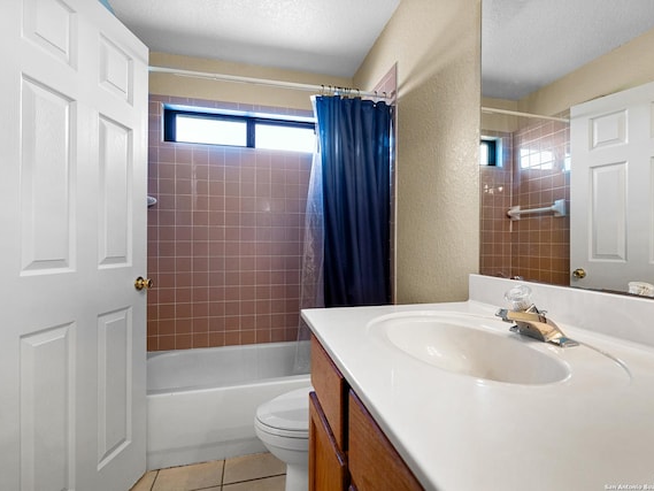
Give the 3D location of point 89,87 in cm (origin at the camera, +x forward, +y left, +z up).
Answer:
(117, 85, 56)

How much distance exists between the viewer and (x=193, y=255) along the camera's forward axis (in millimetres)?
2317

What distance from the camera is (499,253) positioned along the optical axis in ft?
3.67

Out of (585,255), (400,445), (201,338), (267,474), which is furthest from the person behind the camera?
(201,338)

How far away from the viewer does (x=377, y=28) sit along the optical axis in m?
1.91

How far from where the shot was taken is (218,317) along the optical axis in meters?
2.34

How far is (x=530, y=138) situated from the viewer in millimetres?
1002

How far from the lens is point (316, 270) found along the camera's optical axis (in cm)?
198

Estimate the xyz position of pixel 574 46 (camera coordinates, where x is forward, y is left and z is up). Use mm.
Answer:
(850, -671, 538)

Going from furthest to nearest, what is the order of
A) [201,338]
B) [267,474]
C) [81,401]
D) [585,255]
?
[201,338] > [267,474] > [81,401] > [585,255]

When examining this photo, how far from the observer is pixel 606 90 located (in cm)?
77

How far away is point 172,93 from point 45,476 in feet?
7.14

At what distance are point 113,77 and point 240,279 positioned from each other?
1446mm

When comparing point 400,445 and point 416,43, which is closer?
point 400,445

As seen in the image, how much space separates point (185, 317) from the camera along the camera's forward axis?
2287 mm

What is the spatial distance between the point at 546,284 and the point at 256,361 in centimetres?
195

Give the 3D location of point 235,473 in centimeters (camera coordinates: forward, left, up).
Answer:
(153, 43, -108)

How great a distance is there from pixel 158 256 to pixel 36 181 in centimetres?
132

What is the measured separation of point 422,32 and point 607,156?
110 cm

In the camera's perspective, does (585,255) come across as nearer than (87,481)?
Yes

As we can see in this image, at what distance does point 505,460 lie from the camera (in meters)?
0.31

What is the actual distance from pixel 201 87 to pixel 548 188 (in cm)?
227

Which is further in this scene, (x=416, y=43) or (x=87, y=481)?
(x=416, y=43)
